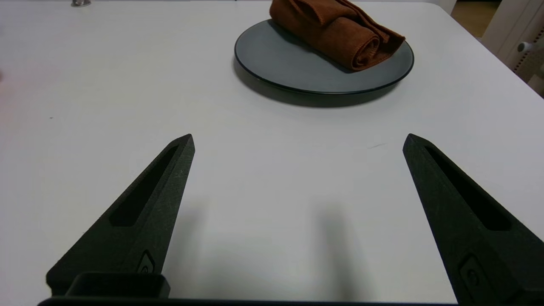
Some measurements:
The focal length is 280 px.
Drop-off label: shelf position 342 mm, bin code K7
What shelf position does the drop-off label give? The label gives a shelf position of 342 mm.
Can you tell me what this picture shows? A rolled brown cloth rests on a grey plate on a white table, with two dark gripper fingers in the foreground.
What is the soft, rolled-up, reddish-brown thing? A rolled cloth or towel
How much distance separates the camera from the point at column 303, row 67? Approximately 365 mm
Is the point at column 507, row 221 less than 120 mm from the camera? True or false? True
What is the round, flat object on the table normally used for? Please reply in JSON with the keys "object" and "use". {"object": "plate", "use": "serving or holding food"}
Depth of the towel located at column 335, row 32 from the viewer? Approximately 349 mm
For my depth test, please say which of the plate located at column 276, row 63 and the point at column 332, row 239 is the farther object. The plate located at column 276, row 63
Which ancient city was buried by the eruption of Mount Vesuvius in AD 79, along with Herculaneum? Pompeii
